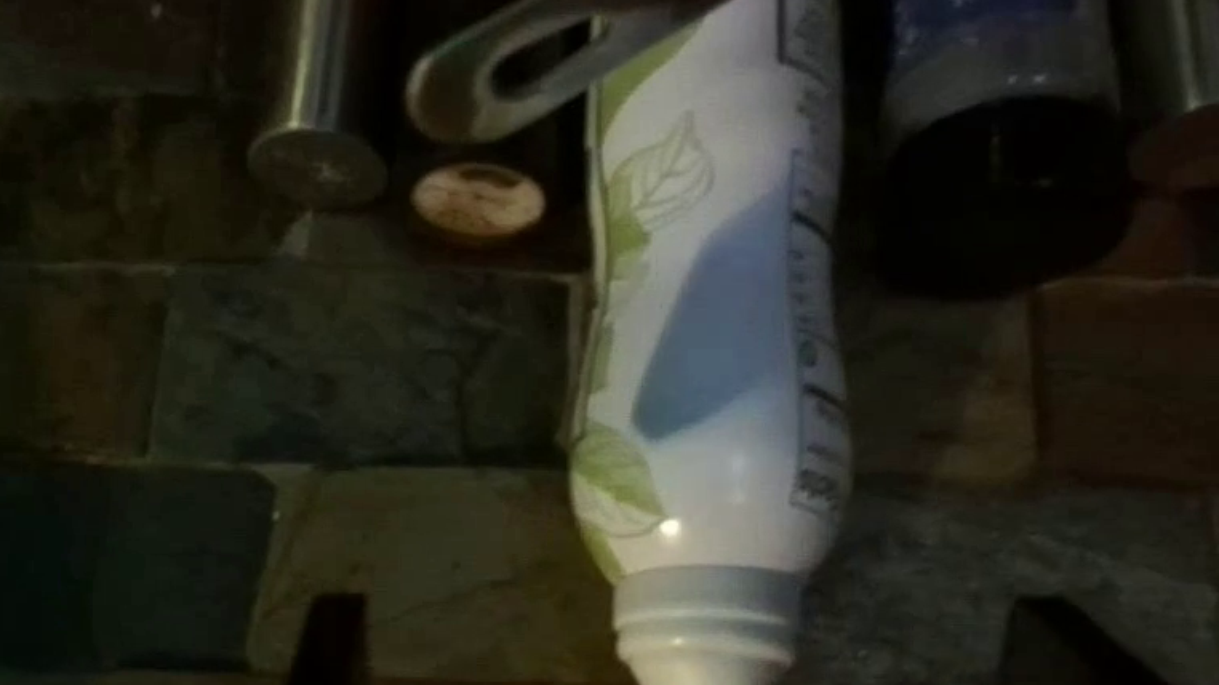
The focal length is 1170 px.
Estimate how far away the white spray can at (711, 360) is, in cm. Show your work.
Actual size ≈ 4.6 cm
Edges: (584, 364), (838, 357)
Apparent size = √((838 - 584)² + (364 - 357)²) = 254 px
Distance from the camera = focal length · actual size / apparent size = 1170 · 4.6 / 254 = 21.2 cm
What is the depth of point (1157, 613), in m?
0.239
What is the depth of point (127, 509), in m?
0.264
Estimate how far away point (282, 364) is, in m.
0.272
